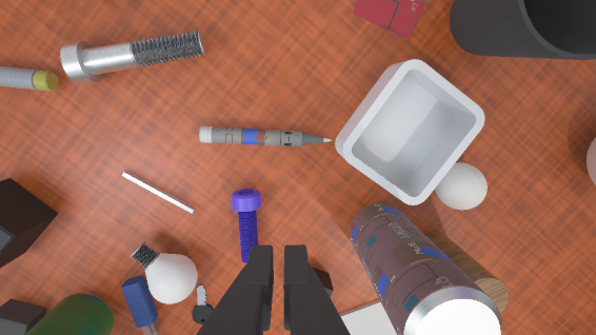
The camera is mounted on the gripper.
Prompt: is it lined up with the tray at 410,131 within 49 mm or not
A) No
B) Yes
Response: A)

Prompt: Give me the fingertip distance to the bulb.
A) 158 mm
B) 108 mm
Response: A)

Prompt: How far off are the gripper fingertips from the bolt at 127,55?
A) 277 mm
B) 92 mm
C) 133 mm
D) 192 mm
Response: D)

